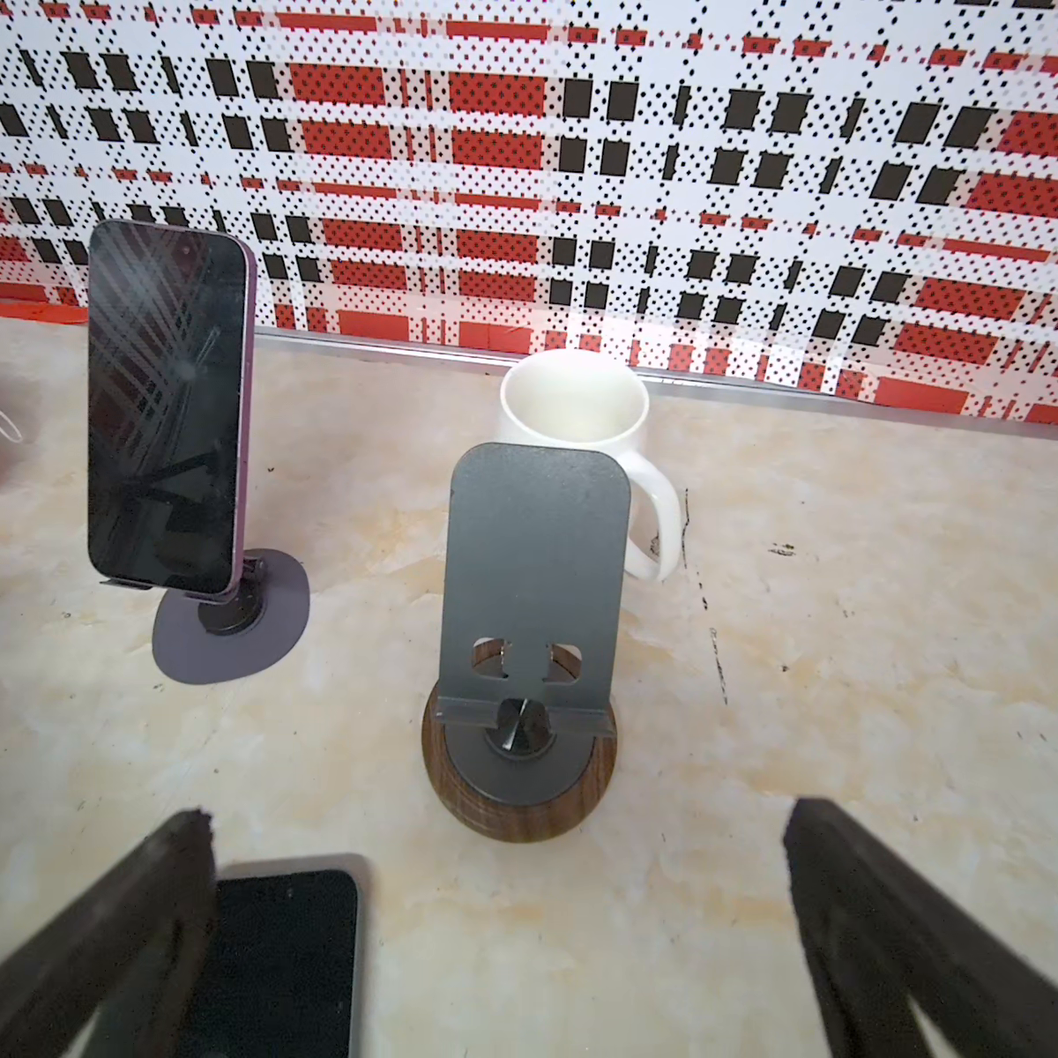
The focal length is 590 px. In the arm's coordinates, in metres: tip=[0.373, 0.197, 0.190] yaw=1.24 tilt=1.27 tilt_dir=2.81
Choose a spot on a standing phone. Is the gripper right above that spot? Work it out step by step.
Standing phone: at (161, 403)
Where the gripper would land: (497, 1037)
Offset right in the image: about -0.143 m
Offset up in the image: about 0.187 m
Image right, in the arm's axes = (cos(yaw), sin(yaw)) = (cos(1.24), sin(1.24)) = (0.325, 0.946)
Image up, in the arm's axes = (-sin(yaw), cos(yaw)) = (-0.946, 0.325)
Move = offset right * image right + offset up * image up = -0.143 * (0.325, 0.946) + 0.187 * (-0.946, 0.325) = (-0.223, -0.075) m
Goal = tip + move = (0.373, 0.197) + (-0.223, -0.075) = (0.150, 0.122) m
Length of the move = sqrt((-0.223)^2 + (-0.075)^2) = 0.235 m
Lined up (within 0.02 m)? 0.235 >= 0.02, so no
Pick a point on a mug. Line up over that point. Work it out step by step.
Mug: at (567, 403)
Where the gripper would land: (497, 1037)
Offset right in the image: about 0.045 m
Offset up in the image: about 0.270 m
Image right, in the arm's axes = (cos(yaw), sin(yaw)) = (cos(1.24), sin(1.24)) = (0.325, 0.946)
Image up, in the arm's axes = (-sin(yaw), cos(yaw)) = (-0.946, 0.325)
Move = offset right * image right + offset up * image up = 0.045 * (0.325, 0.946) + 0.270 * (-0.946, 0.325) = (-0.241, 0.130) m
Goal = tip + move = (0.373, 0.197) + (-0.241, 0.130) = (0.132, 0.327) m
Length of the move = sqrt((-0.241)^2 + 0.130^2) = 0.274 m
Lined up already (within 0.02 m)? 0.274 >= 0.02, so no
